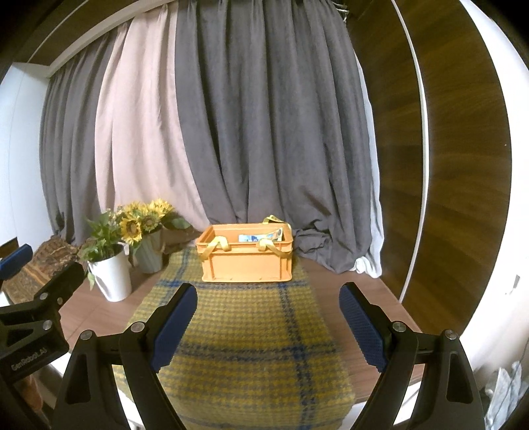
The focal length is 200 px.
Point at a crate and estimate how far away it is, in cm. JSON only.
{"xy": [246, 261], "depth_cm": 60.7}
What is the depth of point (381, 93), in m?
0.483
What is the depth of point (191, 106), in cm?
62.2
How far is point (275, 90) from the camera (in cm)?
62.6
